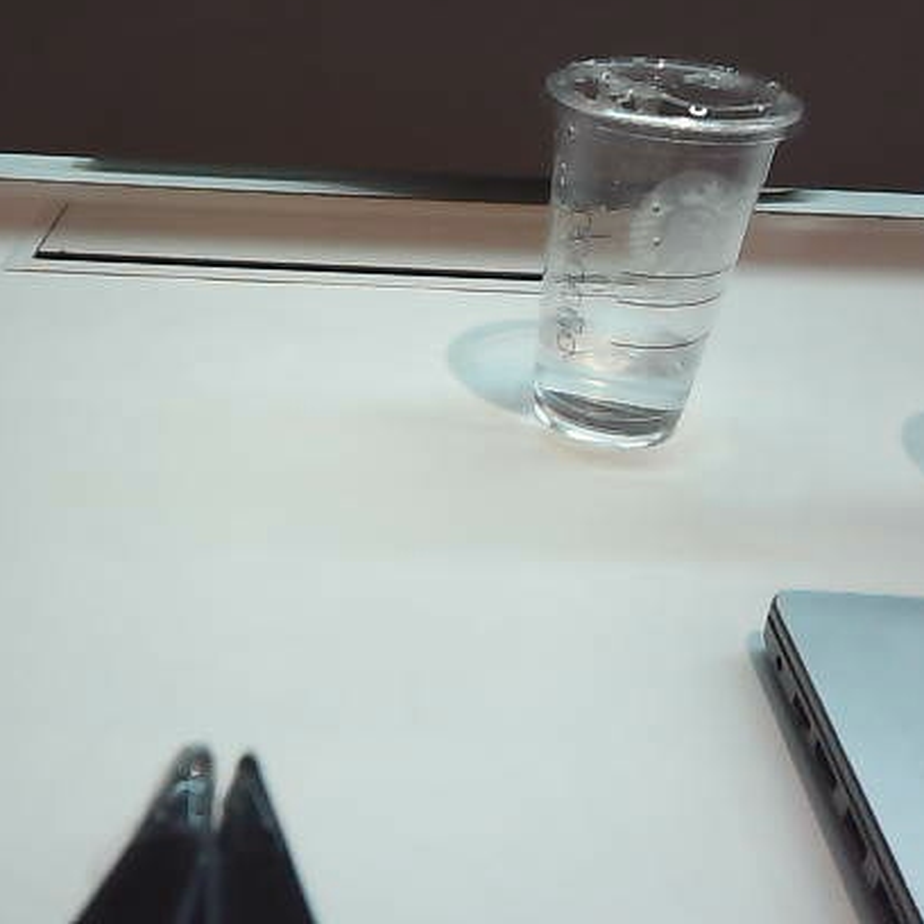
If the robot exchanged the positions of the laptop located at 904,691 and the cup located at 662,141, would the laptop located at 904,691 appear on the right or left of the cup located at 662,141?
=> Left
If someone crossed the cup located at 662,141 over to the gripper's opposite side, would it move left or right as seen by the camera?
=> Left
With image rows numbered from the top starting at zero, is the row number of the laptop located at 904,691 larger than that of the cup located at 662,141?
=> Yes
